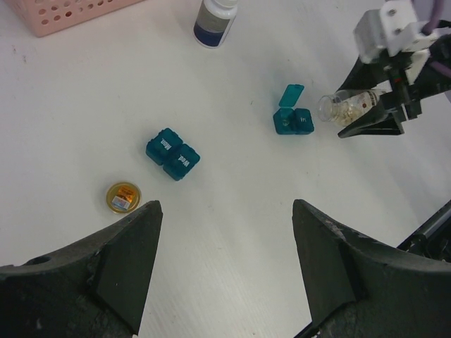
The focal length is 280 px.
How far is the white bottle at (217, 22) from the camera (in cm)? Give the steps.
True size ≈ 4.9 cm
Endpoints: (197, 16), (230, 26)
Size in pixels = √((230 − 197)² + (26 − 16)²) = 34 px
Depth = focal length × true size ÷ size in pixels = 280 × 4.9 ÷ 34 = 40.4 cm
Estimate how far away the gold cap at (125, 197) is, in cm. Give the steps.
True size ≈ 3.5 cm
Endpoints: (106, 197), (140, 197)
Size in pixels = 140 − 106 = 34 px
Depth = focal length × true size ÷ size in pixels = 280 × 3.5 ÷ 34 = 28.8 cm
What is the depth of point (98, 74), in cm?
34.9
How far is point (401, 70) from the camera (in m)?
0.268
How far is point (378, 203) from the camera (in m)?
0.454
